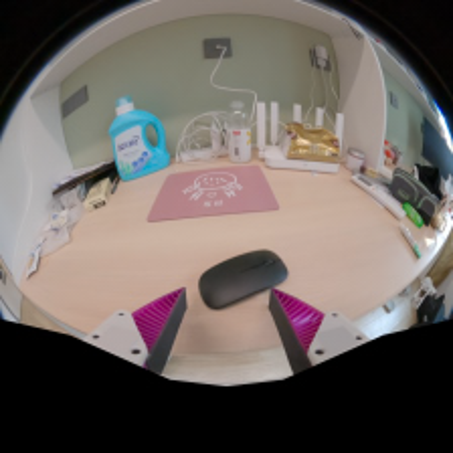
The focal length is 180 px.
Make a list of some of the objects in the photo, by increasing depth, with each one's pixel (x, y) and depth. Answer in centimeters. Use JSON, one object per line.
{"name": "black computer mouse", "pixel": [233, 280], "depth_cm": 20.1}
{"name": "pink mouse pad", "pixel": [245, 189], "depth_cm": 38.2}
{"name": "gold foil package", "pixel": [316, 144], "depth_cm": 39.1}
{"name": "small beige box", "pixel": [100, 193], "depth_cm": 39.8}
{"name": "clear plastic bottle", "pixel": [239, 126], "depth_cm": 41.5}
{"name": "white wifi router", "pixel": [274, 158], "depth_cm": 43.2}
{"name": "blue detergent bottle", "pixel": [134, 156], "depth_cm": 45.2}

